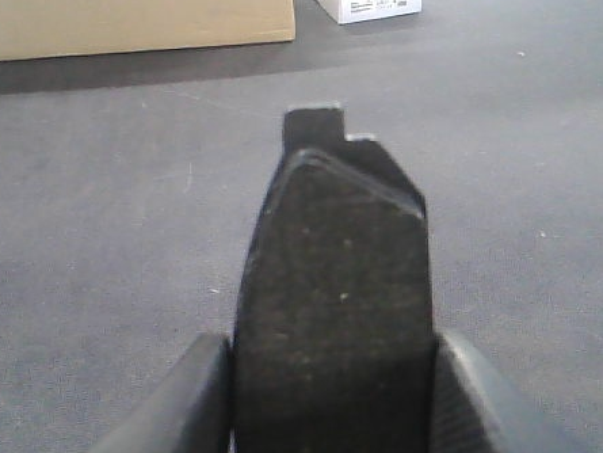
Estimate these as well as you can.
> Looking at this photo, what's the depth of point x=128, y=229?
Approximately 60.4 cm.
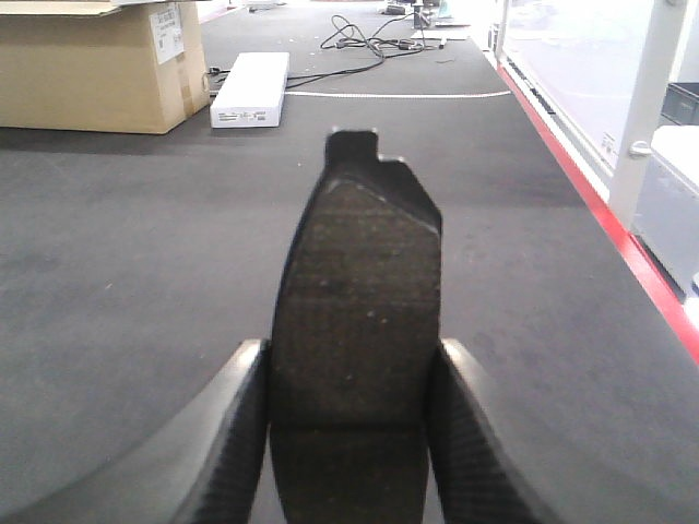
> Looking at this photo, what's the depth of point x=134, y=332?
Approximately 54.8 cm.
